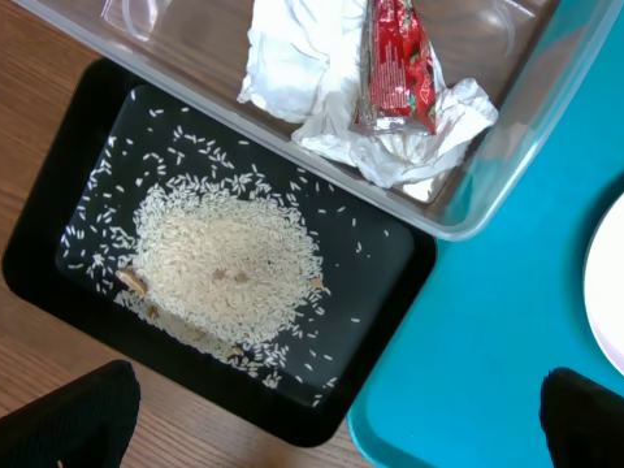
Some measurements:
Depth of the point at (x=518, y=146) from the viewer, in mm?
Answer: 224 mm, roughly.
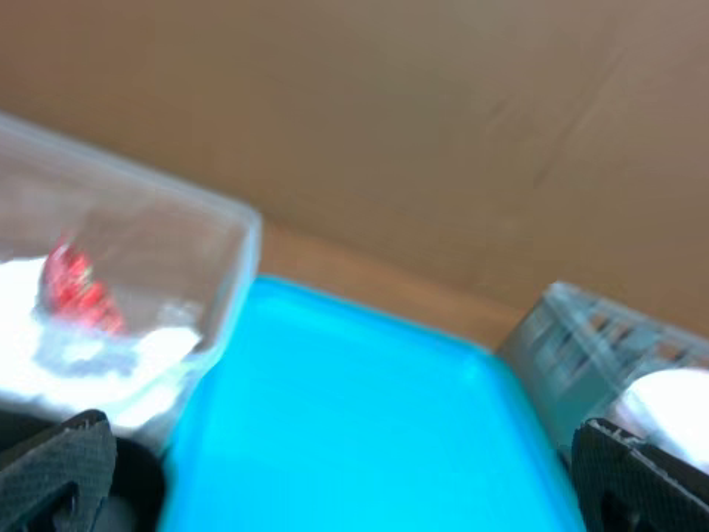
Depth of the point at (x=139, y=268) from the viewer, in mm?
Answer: 377 mm, roughly.
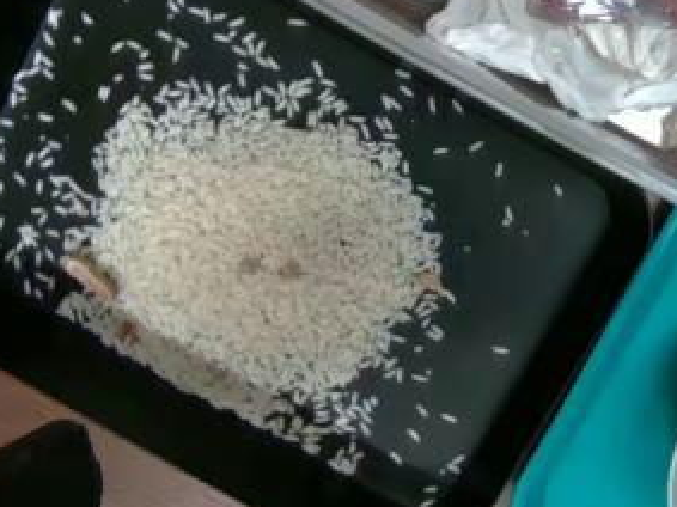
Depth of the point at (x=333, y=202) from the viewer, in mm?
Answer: 330 mm, roughly.
